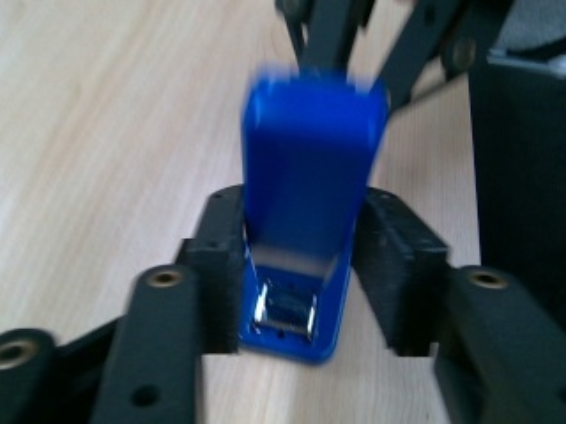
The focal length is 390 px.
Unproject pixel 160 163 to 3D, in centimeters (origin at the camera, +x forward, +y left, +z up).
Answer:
(22.4, 7.3, 2.9)

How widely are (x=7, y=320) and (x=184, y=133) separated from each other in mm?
137

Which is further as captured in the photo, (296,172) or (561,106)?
(561,106)

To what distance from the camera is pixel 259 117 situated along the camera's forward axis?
0.066 metres

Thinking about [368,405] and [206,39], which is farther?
[206,39]

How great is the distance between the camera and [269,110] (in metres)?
0.065

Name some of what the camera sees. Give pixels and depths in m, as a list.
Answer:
- stapler [303, 204]: 0.081 m

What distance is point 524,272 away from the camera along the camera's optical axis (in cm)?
29.0

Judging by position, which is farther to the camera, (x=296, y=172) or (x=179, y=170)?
(x=179, y=170)

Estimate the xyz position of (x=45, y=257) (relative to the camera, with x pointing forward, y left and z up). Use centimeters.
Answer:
(19.2, 12.4, -2.4)

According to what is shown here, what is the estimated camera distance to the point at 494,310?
0.207 ft

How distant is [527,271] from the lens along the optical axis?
0.289 metres

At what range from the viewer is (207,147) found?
9.08 inches

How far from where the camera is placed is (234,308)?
7.8cm

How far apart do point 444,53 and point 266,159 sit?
0.068 metres

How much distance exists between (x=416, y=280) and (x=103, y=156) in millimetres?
207

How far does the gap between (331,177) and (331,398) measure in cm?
12.5

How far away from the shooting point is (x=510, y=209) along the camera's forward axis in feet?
0.953
